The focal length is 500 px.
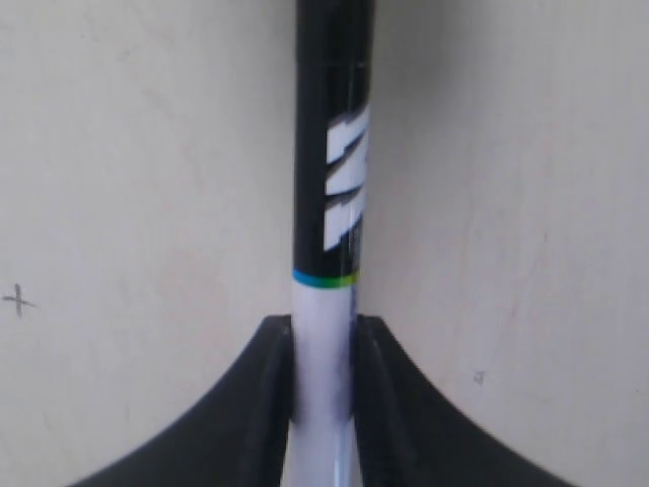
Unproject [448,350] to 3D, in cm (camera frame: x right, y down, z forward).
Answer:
(3.8, 3.9, 15.1)

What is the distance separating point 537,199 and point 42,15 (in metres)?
0.137

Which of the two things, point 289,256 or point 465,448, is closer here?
point 465,448

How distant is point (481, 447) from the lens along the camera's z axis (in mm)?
68

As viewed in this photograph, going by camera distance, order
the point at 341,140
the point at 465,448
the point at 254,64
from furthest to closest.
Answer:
1. the point at 254,64
2. the point at 341,140
3. the point at 465,448

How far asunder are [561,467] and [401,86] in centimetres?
13.2

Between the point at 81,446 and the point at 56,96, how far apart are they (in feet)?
0.354

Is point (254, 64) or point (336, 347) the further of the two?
point (254, 64)

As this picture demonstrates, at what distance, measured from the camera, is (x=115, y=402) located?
15.5 cm

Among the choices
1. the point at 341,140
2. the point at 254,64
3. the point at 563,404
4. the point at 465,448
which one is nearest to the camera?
the point at 465,448

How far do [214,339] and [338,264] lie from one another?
68mm

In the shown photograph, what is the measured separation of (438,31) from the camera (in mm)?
126

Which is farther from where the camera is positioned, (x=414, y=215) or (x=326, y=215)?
(x=414, y=215)

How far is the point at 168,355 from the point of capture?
15.1 centimetres

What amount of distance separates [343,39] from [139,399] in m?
0.126

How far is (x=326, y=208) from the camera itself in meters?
0.095

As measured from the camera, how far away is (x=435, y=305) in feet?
0.481

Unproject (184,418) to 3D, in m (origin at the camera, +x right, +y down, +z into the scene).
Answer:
(-0.020, 0.029, 0.074)

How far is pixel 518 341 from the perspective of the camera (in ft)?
0.492

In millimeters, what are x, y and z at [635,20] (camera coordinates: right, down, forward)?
(78, -50, 125)

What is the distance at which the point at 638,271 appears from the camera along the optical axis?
0.473 ft

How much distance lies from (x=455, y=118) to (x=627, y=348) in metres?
0.088

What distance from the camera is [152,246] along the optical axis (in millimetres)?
141
